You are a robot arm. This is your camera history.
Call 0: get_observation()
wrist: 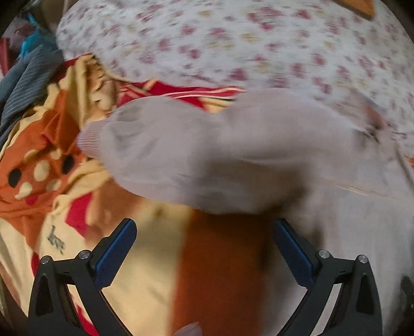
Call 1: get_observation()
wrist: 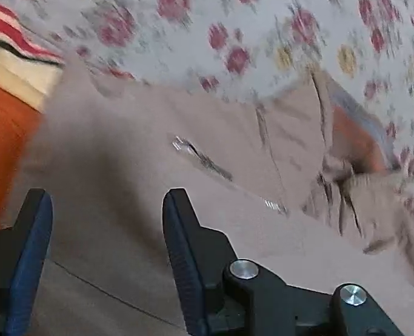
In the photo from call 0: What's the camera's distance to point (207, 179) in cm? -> about 14.8 centimeters
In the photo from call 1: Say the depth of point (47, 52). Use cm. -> about 24.4 centimeters
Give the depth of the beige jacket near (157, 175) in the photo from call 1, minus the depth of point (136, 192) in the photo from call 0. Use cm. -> 7.7 centimeters
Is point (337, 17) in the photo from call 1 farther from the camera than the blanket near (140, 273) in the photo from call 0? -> yes
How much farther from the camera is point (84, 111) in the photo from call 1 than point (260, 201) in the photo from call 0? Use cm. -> 7.2 centimeters
